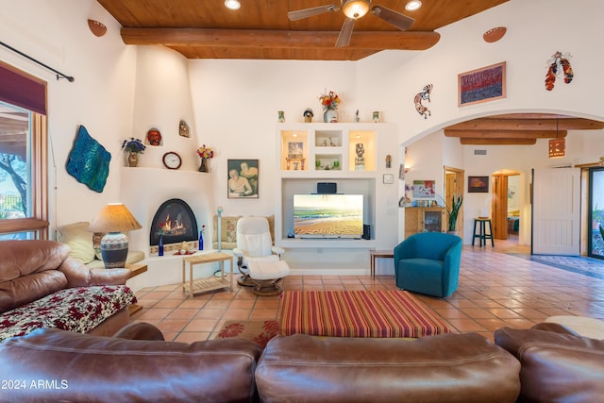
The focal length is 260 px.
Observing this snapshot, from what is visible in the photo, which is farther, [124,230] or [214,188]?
[214,188]

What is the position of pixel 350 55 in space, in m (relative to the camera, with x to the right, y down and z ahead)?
(0.83, -2.50, 4.42)

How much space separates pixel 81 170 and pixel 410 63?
4792 millimetres

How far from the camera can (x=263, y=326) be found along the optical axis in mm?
2670

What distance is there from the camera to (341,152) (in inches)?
169

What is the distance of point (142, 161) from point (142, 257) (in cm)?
144

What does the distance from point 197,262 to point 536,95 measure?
4583 millimetres

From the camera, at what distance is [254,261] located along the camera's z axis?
11.8ft

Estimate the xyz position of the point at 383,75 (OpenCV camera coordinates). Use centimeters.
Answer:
(139, -213, 439)

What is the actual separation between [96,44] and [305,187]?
3.45 metres

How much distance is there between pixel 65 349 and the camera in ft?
2.38

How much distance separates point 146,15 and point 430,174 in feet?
20.0

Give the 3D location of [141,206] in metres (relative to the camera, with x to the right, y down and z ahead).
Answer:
(-2.36, 0.07, 3.79)

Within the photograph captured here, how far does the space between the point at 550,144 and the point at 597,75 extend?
122 inches

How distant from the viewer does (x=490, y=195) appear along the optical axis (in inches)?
274

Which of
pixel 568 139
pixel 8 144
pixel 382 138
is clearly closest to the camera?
pixel 8 144

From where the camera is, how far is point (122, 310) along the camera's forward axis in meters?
2.43

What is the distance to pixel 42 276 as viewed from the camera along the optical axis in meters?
2.19

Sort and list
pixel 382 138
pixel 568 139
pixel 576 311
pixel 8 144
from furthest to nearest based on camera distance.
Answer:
pixel 568 139, pixel 382 138, pixel 576 311, pixel 8 144

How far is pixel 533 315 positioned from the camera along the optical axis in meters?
2.88

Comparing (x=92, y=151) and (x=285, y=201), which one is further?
(x=285, y=201)

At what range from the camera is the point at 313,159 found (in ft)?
14.1

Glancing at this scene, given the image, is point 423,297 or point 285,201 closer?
point 423,297
